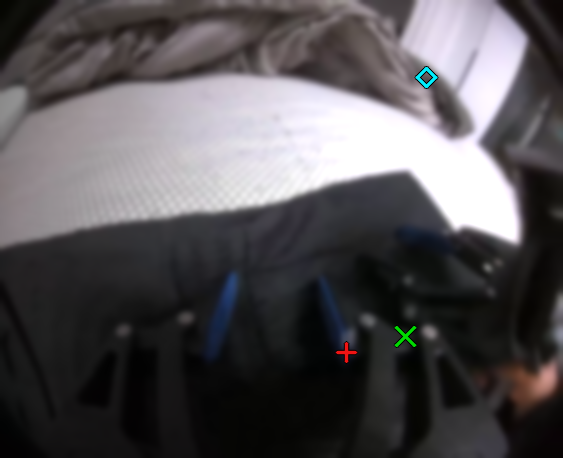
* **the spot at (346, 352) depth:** 6.9 centimetres
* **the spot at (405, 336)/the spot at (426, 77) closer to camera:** the spot at (405, 336)
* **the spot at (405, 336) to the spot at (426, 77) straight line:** 95.9 centimetres
